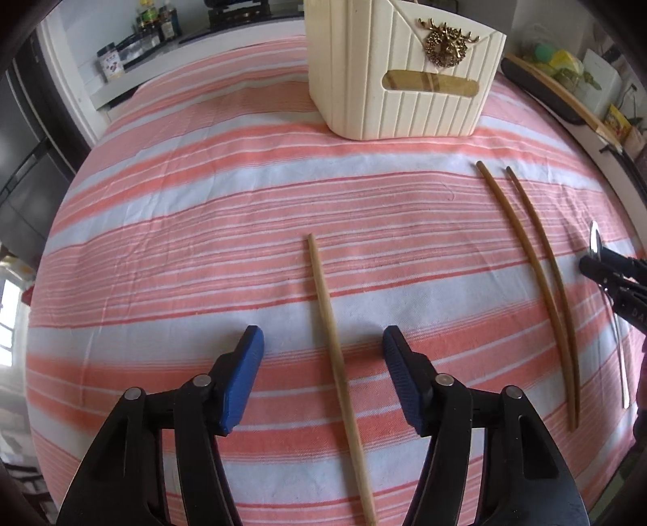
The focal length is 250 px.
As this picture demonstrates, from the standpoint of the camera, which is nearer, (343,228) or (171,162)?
(343,228)

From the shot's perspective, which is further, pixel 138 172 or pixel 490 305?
pixel 138 172

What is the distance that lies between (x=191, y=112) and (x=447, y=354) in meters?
0.341

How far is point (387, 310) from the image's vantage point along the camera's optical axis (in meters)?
0.126

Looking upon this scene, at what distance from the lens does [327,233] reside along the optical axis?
147 mm

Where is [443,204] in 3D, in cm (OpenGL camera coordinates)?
(8.5, 4.4, -15.6)

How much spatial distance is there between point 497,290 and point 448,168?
0.347 feet

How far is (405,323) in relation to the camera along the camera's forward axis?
123 mm

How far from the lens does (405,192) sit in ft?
0.524

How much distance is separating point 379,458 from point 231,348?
0.094 meters

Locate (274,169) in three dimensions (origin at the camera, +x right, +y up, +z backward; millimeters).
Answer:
(-35, 72, -173)

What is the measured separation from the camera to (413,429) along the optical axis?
0.322 feet

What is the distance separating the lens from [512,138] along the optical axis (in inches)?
7.98

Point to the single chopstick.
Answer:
(330, 324)

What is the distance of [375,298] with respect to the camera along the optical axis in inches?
5.09

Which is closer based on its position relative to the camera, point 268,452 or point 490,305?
point 268,452

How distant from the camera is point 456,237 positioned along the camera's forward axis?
14.4cm

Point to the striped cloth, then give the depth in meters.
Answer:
(202, 227), 0.151 meters

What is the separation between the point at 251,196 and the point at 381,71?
0.130m
